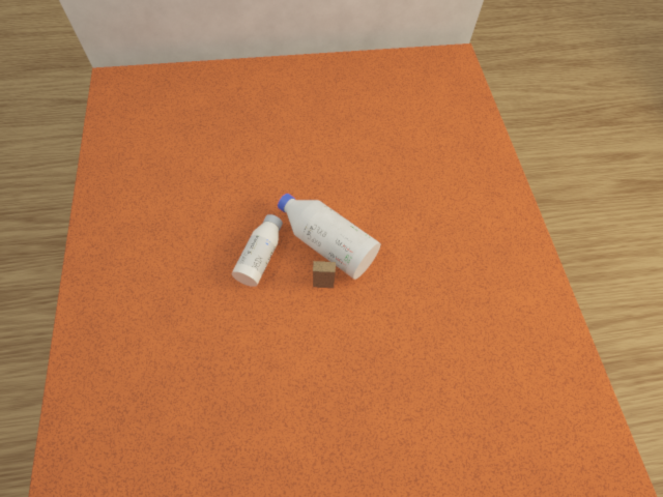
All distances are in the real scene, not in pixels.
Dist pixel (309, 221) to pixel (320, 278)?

Around 3.6 inches.

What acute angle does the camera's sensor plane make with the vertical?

Around 61 deg.

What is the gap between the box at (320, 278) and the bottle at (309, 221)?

Around 0.4 inches.

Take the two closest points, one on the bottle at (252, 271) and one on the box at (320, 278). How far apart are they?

Around 2.9 inches.

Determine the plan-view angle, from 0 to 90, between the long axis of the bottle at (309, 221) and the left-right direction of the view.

Around 39 deg.

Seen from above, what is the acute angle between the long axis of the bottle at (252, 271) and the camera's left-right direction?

Around 70 deg.

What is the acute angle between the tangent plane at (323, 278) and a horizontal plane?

Around 90 deg.

